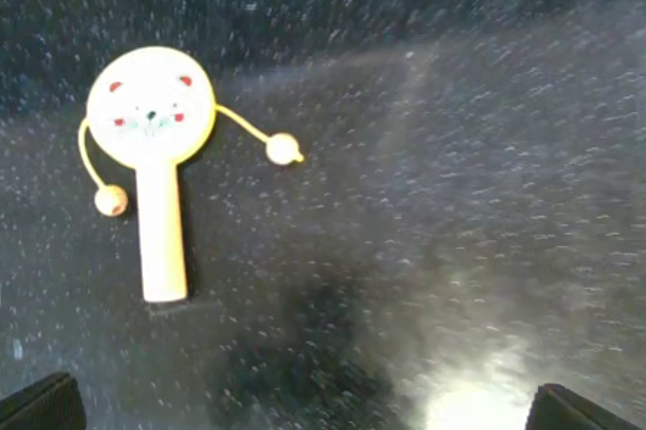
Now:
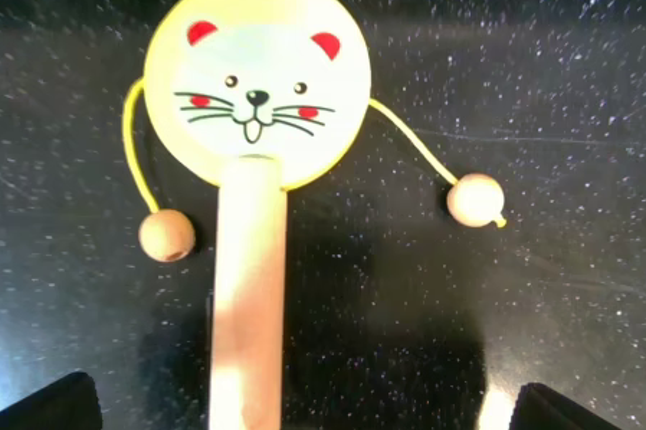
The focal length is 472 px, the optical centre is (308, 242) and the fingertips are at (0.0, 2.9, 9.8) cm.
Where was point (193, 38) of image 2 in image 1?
[112, 89]
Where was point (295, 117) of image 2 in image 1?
[172, 121]
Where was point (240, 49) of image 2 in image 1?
[138, 91]
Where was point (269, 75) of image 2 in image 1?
[155, 102]
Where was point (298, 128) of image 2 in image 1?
[175, 126]
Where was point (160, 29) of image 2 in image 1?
[93, 87]
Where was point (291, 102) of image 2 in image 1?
[169, 114]
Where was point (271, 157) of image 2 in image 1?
[162, 145]
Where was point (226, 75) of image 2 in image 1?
[133, 107]
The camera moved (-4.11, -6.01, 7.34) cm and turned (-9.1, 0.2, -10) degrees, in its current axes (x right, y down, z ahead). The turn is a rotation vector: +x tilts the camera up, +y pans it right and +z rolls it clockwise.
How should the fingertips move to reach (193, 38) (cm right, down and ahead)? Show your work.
Same point in image 1: (112, 89)
Lens distortion: small
Corrected for the turn = (112, 89) rotated by (9.1, -0.2, 10) degrees = (134, -35)
Parallax in y = -35 - 38 = -73 px
Pixels from centre = -35 - 242 = -277 px
Depth = (focal length * move down - pixels from centre * move ahead) / parallax = (472 * (-6.01) - (-277) * 7.34) / (-73) = (-2836.72 - (-2033.18)) / (-73) = -803.54 / (-73) = 11.0 cm
Right of the camera = (x - centre x) * depth / focal length = (193 - 308) * 11.0 / 472 = -2.7 cm
Down from the camera = (y - centre y) * depth / focal length = (38 - 242) * 11.0 / 472 = -4.8 cm
Offset = (right, down, depth) - fingertips = (-2.7, -4.8, 11.0) - (0.0, 2.9, 9.8) = (-2.7, -7.7, 1.2) cm
Between the fingers? no
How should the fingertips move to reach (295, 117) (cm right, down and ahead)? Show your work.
Same point in image 1: (172, 121)
Lens distortion: small
Corrected for the turn = (172, 121) rotated by (9.1, -0.2, 10) degrees = (193, 13)
Parallax in y = 13 - 117 = -104 px
Pixels from centre = 13 - 242 = -229 px
Depth = (focal length * move down - pixels from centre * move ahead) / parallax = (472 * (-6.01) - (-229) * 7.34) / (-104) = (-2836.72 - (-1680.86)) / (-104) = -1155.86 / (-104) = 11.1 cm
Right of the camera = (x - centre x) * depth / focal length = (295 - 308) * 11.1 / 472 = -0.3 cm
Down from the camera = (y - centre y) * depth / focal length = (117 - 242) * 11.1 / 472 = -2.9 cm
Offset = (right, down, depth) - fingertips = (-0.3, -2.9, 11.1) - (0.0, 2.9, 9.8) = (-0.3, -5.8, 1.3) cm
Between the fingers? no
